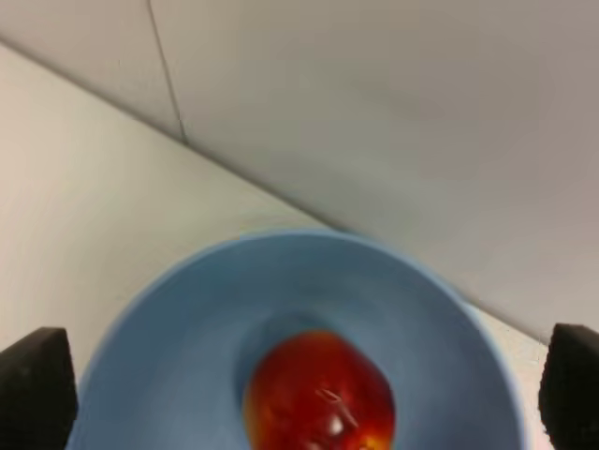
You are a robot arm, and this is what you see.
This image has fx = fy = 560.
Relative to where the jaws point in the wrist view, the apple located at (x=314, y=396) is ninety-nine millimetres down.
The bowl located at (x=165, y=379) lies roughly two hundred thirteen millimetres from the fingertips.
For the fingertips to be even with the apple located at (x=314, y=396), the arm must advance one hundred sixteen millimetres.
